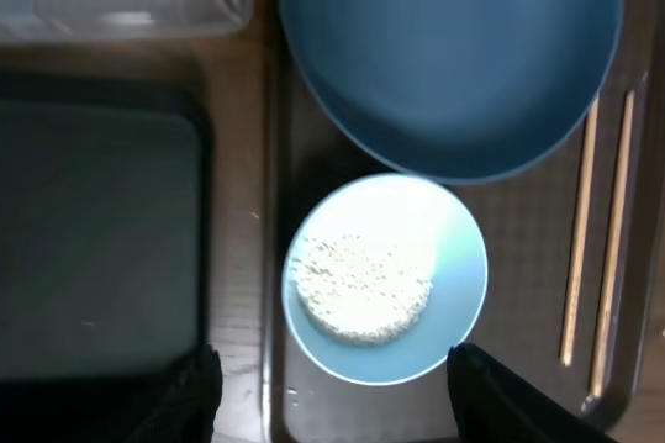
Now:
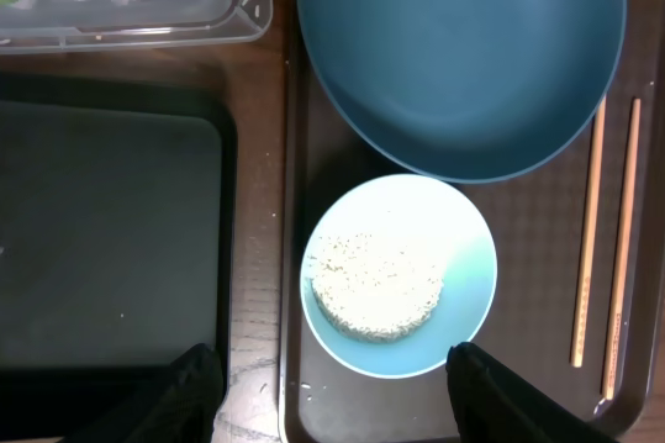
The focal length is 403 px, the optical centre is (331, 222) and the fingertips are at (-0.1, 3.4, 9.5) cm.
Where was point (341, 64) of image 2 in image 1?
[327, 58]
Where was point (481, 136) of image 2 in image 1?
[471, 132]
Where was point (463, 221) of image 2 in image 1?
[452, 220]
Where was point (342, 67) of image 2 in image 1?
[328, 61]
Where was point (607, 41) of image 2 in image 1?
[601, 40]
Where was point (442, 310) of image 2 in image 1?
[431, 312]
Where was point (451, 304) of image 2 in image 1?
[441, 306]
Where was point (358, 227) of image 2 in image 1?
[344, 228]
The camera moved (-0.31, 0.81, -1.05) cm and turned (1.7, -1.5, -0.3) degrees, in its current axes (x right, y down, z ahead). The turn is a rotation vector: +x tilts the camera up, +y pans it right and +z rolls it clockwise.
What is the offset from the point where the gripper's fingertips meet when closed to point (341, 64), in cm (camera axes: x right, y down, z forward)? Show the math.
In image 1: (327, 58)
Lens distortion: small
With the camera's turn undone = (327, 58) rotated by (-1.7, 1.5, 0.3) degrees = (338, 72)
Disparity in y = 72 - 64 = 8 px, too small to triangulate
Estimated depth: about 24.8 cm
Right of the camera = (x - centre x) * depth / focal length = (341 - 331) * 24.8 / 403 = 0.6 cm
Down from the camera = (y - centre y) * depth / focal length = (64 - 222) * 24.8 / 403 = -9.7 cm
Offset = (right, down, depth) - fingertips = (0.6, -9.7, 24.8) - (-0.1, 3.4, 9.5) = (0.7, -13.1, 15.3) cm
If I closed now, would that point be between the fingertips? no
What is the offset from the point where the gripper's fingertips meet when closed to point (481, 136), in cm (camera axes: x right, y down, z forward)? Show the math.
In image 1: (471, 132)
Lens distortion: small
With the camera's turn undone = (471, 132) rotated by (-1.7, 1.5, 0.3) degrees = (482, 144)
Disparity in y = 144 - 136 = 8 px, too small to triangulate
Estimated depth: about 26.9 cm
Right of the camera = (x - centre x) * depth / focal length = (481 - 331) * 26.9 / 403 = 10.0 cm
Down from the camera = (y - centre y) * depth / focal length = (136 - 222) * 26.9 / 403 = -5.7 cm
Offset = (right, down, depth) - fingertips = (10.0, -5.7, 26.9) - (-0.1, 3.4, 9.5) = (10.1, -9.1, 17.4) cm
If I closed now, would that point be between the fingertips? no
